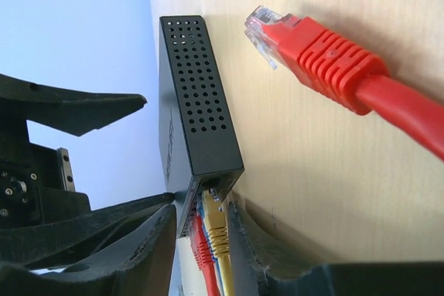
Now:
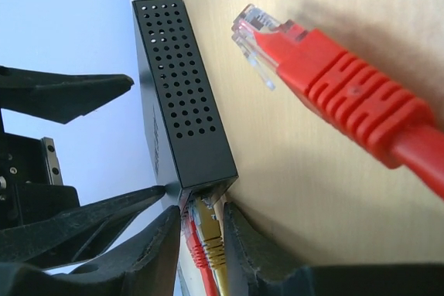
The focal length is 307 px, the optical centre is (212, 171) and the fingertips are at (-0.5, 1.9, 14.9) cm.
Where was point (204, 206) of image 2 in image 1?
[212, 198]
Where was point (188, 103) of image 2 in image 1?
[203, 104]
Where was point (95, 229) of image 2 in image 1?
[111, 230]
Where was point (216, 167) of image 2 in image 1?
[224, 159]
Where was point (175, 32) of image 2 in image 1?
[195, 44]
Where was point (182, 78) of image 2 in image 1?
[199, 82]
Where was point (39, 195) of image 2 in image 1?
[56, 199]
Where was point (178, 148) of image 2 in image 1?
[192, 141]
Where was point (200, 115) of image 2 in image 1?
[213, 114]
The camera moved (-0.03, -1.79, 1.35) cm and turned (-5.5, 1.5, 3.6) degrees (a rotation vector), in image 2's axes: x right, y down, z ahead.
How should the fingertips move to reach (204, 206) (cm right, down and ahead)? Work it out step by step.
Same point in image 1: (212, 198)
Lens distortion: small
Without the rotation = (212, 198) rotated by (5.5, -1.5, -3.6) degrees = (205, 169)
Parallax in y = 169 - 206 = -37 px
Pixels from centre = 169 - 171 = -2 px
Depth = (focal length * move down - pixels from centre * move ahead) / parallax = (307 * (-1.79) - (-2) * 1.35) / (-37) = (-549.53 - (-2.7)) / (-37) = -546.83 / (-37) = 14.8 cm
Right of the camera = (x - centre x) * depth / focal length = (204 - 212) * 14.8 / 307 = -0.4 cm
Down from the camera = (y - centre y) * depth / focal length = (206 - 171) * 14.8 / 307 = 1.7 cm
Offset = (right, down, depth) - fingertips = (-0.4, 1.7, 14.8) - (-0.5, 1.9, 14.9) = (0.1, -0.2, -0.1) cm
Between the fingers? yes
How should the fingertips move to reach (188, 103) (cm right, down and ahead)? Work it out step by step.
Same point in image 1: (203, 104)
Lens distortion: small
Without the rotation = (203, 104) rotated by (5.5, -1.5, -3.6) degrees = (189, 73)
Parallax in y = 73 - 103 = -30 px
Pixels from centre = 73 - 171 = -98 px
Depth = (focal length * move down - pixels from centre * move ahead) / parallax = (307 * (-1.79) - (-98) * 1.35) / (-30) = (-549.53 - (-132.3)) / (-30) = -417.23 / (-30) = 13.9 cm
Right of the camera = (x - centre x) * depth / focal length = (188 - 212) * 13.9 / 307 = -1.1 cm
Down from the camera = (y - centre y) * depth / focal length = (103 - 171) * 13.9 / 307 = -3.1 cm
Offset = (right, down, depth) - fingertips = (-1.1, -3.1, 13.9) - (-0.5, 1.9, 14.9) = (-0.6, -5.0, -1.0) cm
Between the fingers? no
